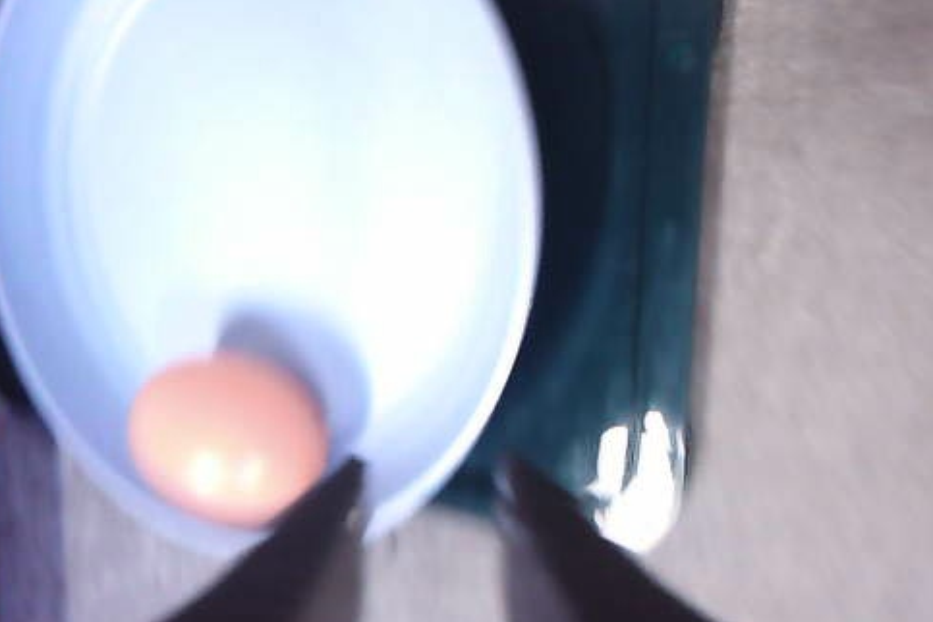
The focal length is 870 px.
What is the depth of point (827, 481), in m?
0.200
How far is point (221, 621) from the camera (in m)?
0.079
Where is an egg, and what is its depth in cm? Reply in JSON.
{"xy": [226, 429], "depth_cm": 23.1}
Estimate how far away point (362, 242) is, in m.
0.244
